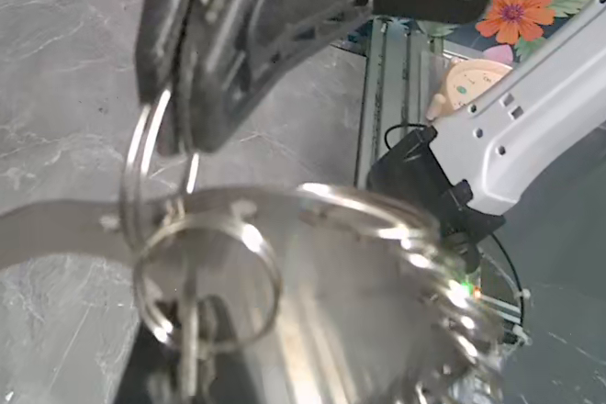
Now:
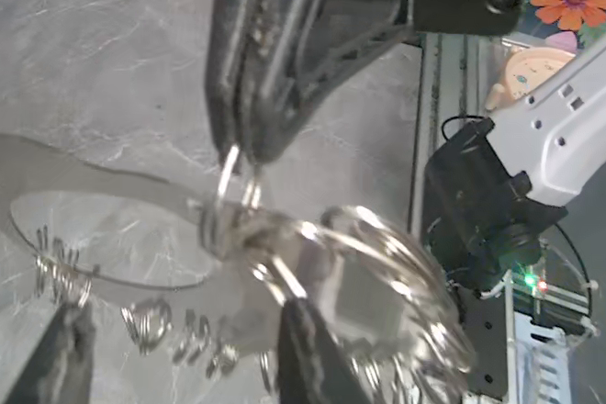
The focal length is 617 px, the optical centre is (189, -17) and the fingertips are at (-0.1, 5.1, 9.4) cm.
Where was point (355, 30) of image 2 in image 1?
[314, 7]
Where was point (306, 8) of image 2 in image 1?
out of view
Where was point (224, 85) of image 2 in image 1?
[159, 54]
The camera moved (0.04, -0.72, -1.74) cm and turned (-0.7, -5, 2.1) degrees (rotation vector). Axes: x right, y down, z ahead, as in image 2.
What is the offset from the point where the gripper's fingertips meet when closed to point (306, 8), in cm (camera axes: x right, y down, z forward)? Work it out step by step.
In image 1: out of view, so can't triangulate
Depth ≈ 10.9 cm
Right of the camera = (x − centre x) × depth ÷ focal length = (306 − 189) × 10.9 ÷ 617 = 2.1 cm
Down from the camera = (y − centre y) × depth ÷ focal length = (8 − (-17)) × 10.9 ÷ 617 = 0.4 cm
Offset = (right, down, depth) − fingertips = (2.1, 0.4, 10.9) − (-0.1, 5.1, 9.4) = (2.2, -4.7, 1.5) cm
Between the fingers? no
